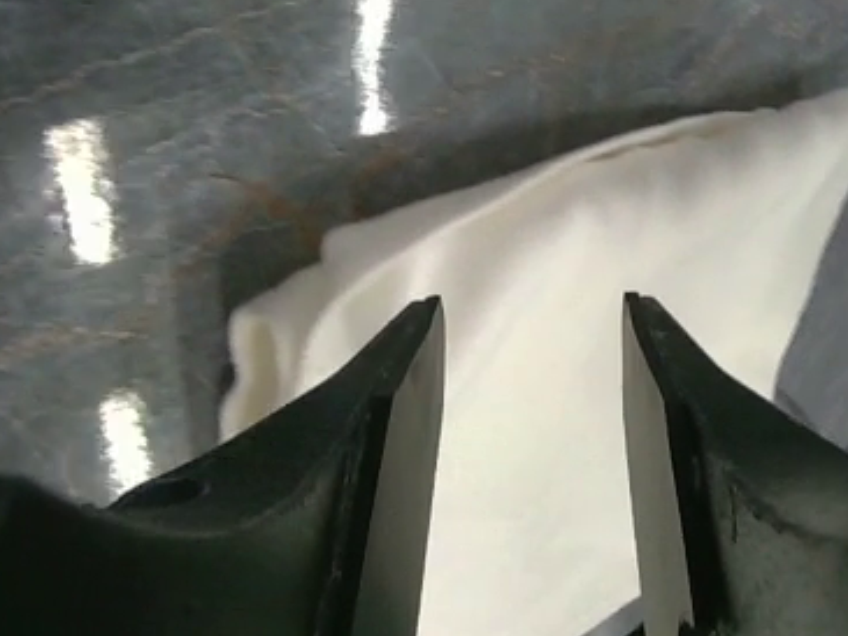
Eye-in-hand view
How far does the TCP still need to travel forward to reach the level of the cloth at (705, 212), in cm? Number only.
8.8
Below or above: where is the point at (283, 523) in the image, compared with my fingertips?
below
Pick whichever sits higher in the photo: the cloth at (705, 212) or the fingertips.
the cloth at (705, 212)
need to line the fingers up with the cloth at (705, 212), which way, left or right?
right
